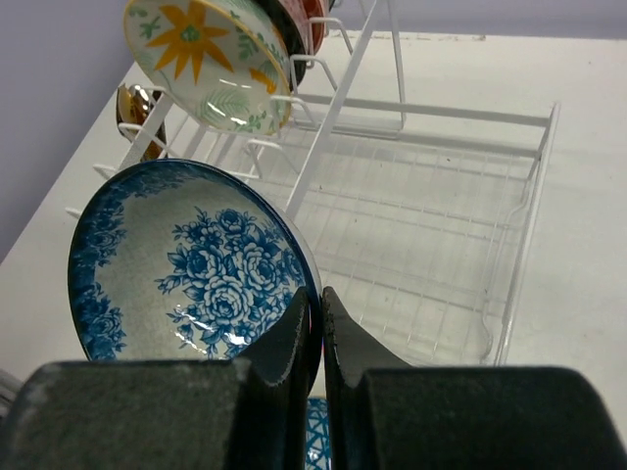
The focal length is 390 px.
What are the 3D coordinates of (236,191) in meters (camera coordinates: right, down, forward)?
(-0.037, -0.021, 0.167)

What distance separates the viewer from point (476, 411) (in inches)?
1.23

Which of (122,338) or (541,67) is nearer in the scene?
(122,338)

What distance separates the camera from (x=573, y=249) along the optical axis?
1.384ft

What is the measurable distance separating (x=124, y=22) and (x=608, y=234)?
19.39 inches

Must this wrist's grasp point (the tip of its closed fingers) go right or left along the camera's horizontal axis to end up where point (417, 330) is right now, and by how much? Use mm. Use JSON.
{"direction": "right", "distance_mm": 109}

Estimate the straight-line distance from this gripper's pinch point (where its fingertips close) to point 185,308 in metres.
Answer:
0.083

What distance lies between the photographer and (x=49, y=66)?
0.690 m

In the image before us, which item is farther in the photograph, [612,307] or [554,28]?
[554,28]

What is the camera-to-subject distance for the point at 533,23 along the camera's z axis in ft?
1.808

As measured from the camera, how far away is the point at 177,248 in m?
0.187

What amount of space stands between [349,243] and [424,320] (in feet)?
0.439

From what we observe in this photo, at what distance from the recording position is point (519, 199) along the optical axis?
0.461m

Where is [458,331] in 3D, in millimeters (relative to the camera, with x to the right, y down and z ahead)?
(150, 98, 418)

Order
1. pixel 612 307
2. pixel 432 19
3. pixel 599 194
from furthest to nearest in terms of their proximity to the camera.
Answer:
1. pixel 432 19
2. pixel 599 194
3. pixel 612 307

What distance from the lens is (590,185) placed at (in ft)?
1.461

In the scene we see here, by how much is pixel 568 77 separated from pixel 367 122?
0.272 meters

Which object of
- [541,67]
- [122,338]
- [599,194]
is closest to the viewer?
[122,338]

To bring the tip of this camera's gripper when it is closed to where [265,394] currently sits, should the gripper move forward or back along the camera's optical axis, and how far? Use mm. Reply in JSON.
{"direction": "back", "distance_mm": 106}

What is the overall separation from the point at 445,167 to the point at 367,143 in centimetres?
11.6

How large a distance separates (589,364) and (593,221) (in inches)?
6.25

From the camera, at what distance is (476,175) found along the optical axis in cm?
48.8

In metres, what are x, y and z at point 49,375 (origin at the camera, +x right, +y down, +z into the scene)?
(-0.024, 0.012, 0.034)

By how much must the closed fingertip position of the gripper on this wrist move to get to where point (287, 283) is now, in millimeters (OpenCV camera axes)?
(-14, 2, 29)

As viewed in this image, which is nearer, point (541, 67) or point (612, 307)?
point (612, 307)

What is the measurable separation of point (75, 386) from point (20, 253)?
786 millimetres

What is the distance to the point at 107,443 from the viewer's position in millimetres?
30
